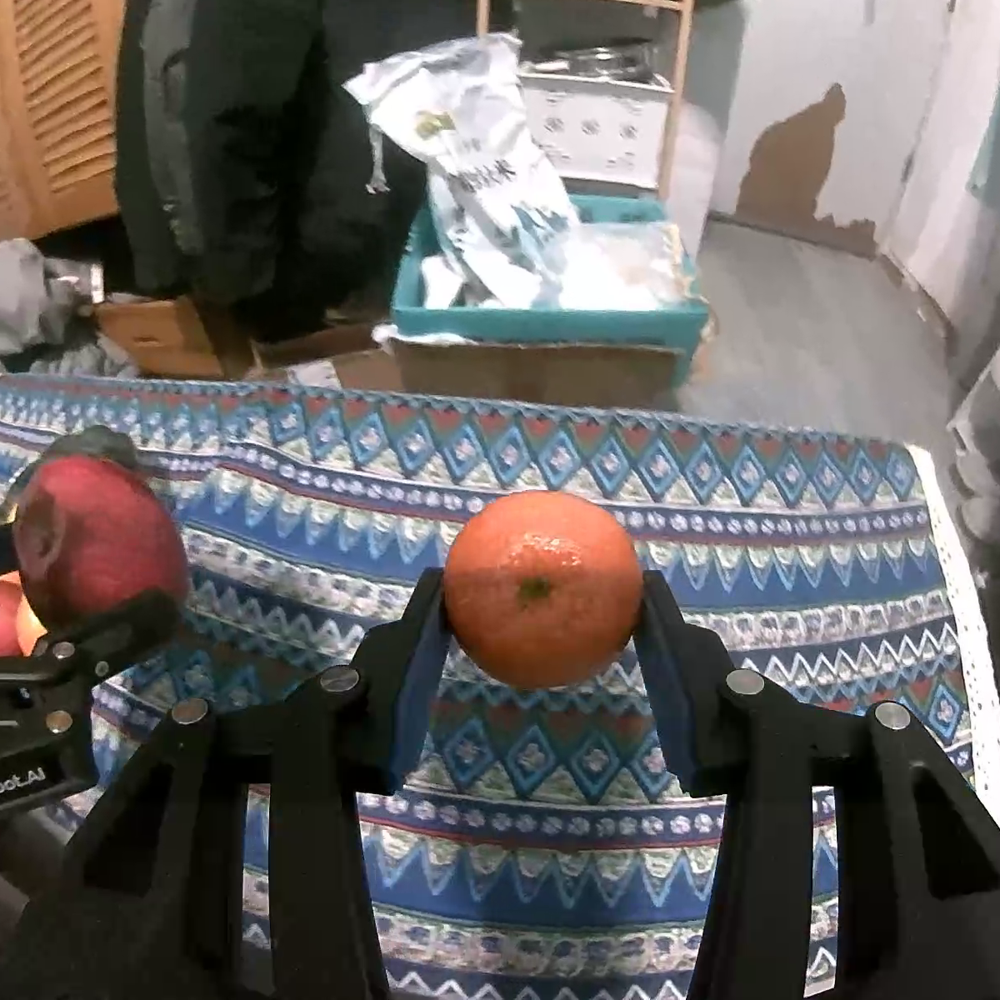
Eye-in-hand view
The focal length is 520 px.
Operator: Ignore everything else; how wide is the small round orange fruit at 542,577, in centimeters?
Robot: 3.9
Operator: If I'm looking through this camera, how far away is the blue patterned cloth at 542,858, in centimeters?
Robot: 21.4
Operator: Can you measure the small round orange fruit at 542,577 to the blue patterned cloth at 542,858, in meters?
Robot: 0.230
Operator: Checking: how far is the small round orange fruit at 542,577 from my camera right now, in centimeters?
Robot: 9.1
